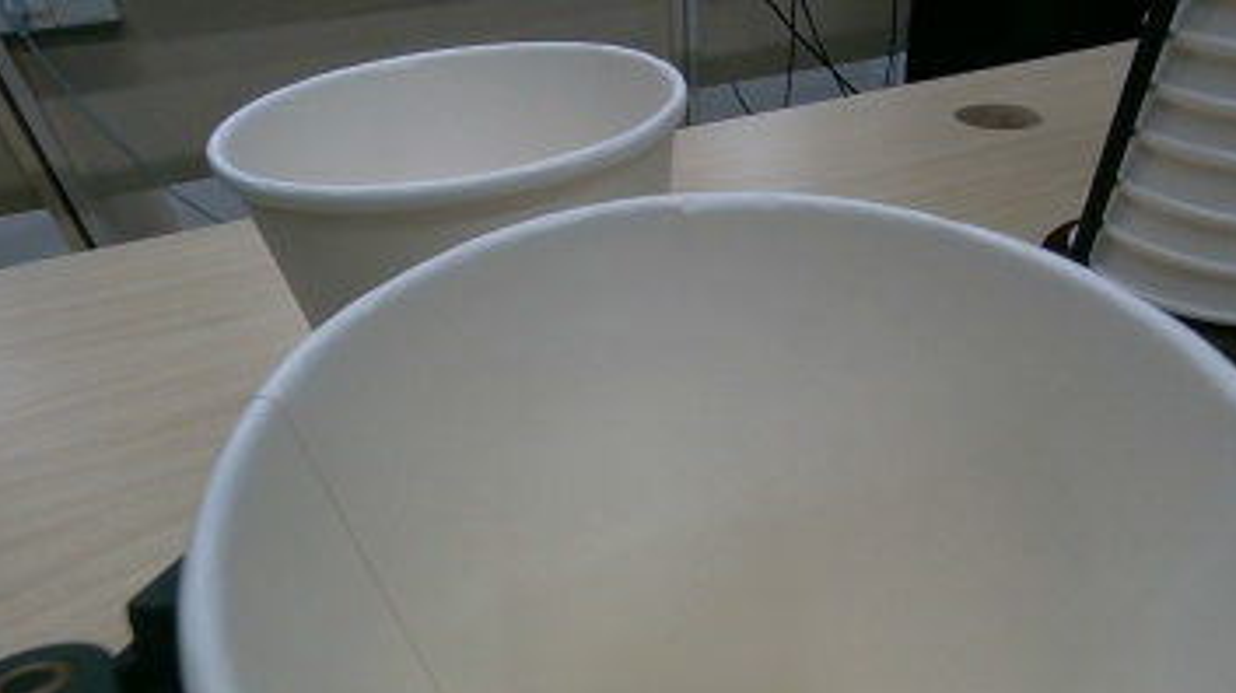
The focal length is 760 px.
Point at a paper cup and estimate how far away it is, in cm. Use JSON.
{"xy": [414, 148], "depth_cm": 17.4}
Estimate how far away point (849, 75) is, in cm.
175.4
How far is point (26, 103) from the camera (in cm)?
123.3
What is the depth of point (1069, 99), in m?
0.467
